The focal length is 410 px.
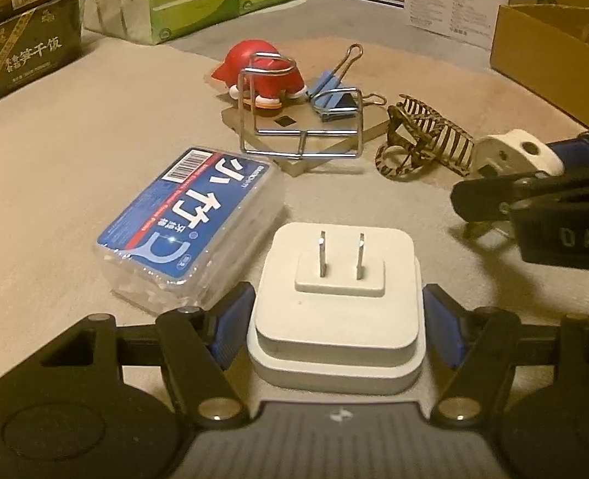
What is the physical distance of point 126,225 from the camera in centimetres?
16.4

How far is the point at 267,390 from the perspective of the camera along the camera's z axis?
138 millimetres

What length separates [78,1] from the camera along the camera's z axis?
38.2cm

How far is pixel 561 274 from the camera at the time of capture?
0.551ft

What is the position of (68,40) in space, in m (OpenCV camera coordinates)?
(-0.281, -0.225, 0.397)

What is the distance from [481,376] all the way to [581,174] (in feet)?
0.252

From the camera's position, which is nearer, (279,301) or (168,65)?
(279,301)

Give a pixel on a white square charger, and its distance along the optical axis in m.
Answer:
[338,283], 0.132 m

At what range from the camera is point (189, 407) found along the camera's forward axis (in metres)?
0.066

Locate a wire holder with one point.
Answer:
(296, 118)

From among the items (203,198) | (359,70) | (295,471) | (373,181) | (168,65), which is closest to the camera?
(295,471)

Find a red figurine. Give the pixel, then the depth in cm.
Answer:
(264, 74), 25.3 cm

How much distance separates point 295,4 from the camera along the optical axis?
1.644 ft

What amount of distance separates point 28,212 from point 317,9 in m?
0.440

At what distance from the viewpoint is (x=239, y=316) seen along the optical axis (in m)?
0.128

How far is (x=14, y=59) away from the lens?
13.86 inches

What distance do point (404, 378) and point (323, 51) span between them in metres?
0.333

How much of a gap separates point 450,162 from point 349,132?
0.065 meters

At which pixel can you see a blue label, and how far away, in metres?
(192, 223), 0.163 metres

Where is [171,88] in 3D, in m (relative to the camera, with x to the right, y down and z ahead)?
(-0.109, -0.126, 0.326)

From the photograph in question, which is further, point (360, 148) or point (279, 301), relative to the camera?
point (360, 148)

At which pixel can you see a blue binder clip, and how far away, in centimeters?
(335,91), 25.8 centimeters
